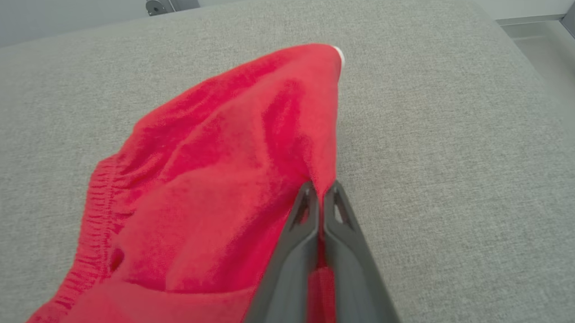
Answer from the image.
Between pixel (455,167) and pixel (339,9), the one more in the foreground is pixel (455,167).
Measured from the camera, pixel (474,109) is 20.6cm away.
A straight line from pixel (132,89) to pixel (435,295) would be 26.8cm long.
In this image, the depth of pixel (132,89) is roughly 24.0cm.
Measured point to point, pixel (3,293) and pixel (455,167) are 29.4cm apart.
